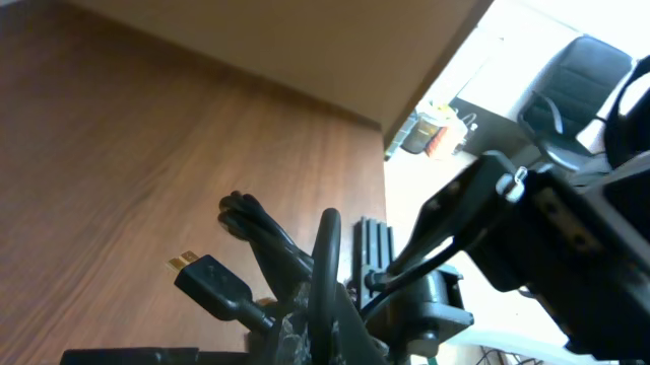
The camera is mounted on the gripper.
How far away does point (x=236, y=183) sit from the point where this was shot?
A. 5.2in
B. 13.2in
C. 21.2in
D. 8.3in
C

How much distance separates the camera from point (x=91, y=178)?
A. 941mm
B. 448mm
B

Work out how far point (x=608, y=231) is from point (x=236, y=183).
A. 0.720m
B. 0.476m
B

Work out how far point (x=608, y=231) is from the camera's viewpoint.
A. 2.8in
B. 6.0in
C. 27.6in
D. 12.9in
B

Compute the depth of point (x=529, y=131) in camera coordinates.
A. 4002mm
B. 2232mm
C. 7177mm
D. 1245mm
B

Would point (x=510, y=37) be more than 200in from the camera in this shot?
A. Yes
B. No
B

